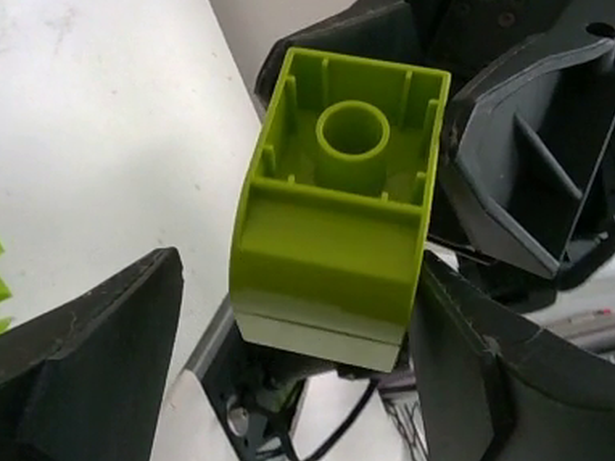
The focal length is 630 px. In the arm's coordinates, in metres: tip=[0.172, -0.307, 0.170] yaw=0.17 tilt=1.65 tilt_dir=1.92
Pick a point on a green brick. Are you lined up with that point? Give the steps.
Green brick: at (340, 182)
Going straight down, the gripper lands at: (299, 261)
Offset right in the picture ≈ -0.026 m, after correcting for the viewing angle (in raw pixels, the point is right of the landing spot)
Offset up in the picture ≈ -0.011 m, after correcting for the viewing angle (in raw pixels, the point is above the landing spot)
Picture right, in the arm's axes = (cos(yaw), sin(yaw)) = (cos(0.17), sin(0.17)) = (0.986, 0.169)
Picture up, in the arm's axes = (-sin(yaw), cos(yaw)) = (-0.169, 0.986)
Move = offset right × picture right + offset up × picture up = -0.026 × (0.986, 0.169) + (-0.011) × (-0.169, 0.986) = (-0.024, -0.015) m
Goal = tip + move = (0.172, -0.307) + (-0.024, -0.015) = (0.148, -0.322) m
Distance to move = √((-0.024)² + (-0.015)²) = 0.028 m
Lined up (within 0.02 m)? 0.028 ≥ 0.02, so no
